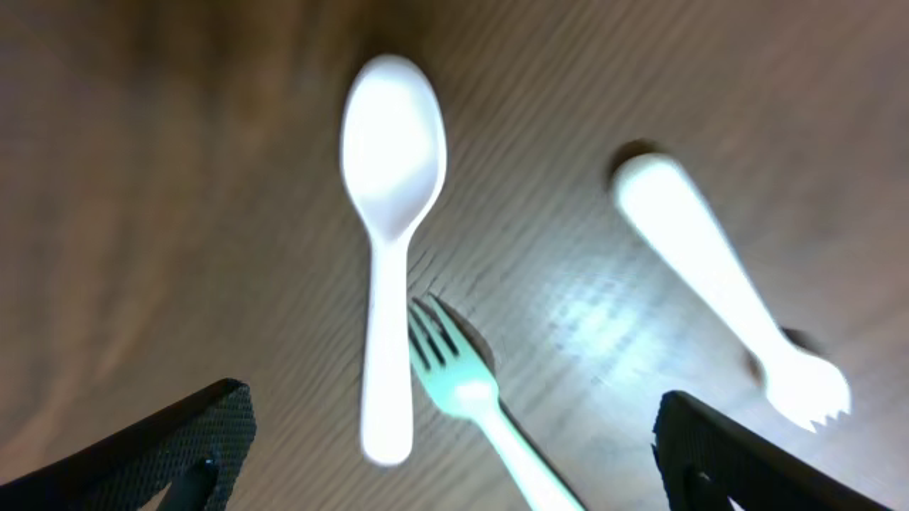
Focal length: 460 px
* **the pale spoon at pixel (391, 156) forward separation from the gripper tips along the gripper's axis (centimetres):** 6.7
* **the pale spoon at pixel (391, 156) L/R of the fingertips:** left
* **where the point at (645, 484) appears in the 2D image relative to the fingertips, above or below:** below
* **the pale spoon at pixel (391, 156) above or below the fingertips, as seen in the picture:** above
